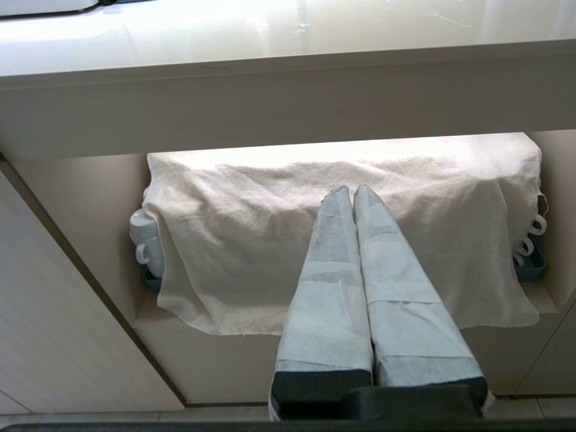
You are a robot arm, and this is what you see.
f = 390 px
**Question:** Quick one: depth of pixel (498, 126), in cm? No need to be exact.
**Answer:** 43

**Question:** In this picture, how far from the camera is pixel (512, 140), in cm? No need to be exact.
**Answer:** 70

**Question:** What's the camera depth reading for pixel (516, 377), in cm? No need to be exact.
**Answer:** 86

**Question:** Please report the distance between the lens and pixel (94, 84). In cm, please. No need to be exact.
**Answer:** 43

**Question:** Estimate the distance that separates pixel (532, 253) and pixel (504, 367). In cm, please. No need to be exact.
**Answer:** 29

**Question:** Depth to pixel (504, 367), please. In cm, please. No need to be exact.
**Answer:** 83

**Question:** How far does pixel (532, 253) lie from the point of view of this shot, in cm? No need to be exact.
**Answer:** 71

**Question:** How distant is pixel (94, 84) from pixel (516, 377), in cm? No need to be exact.
**Answer:** 99

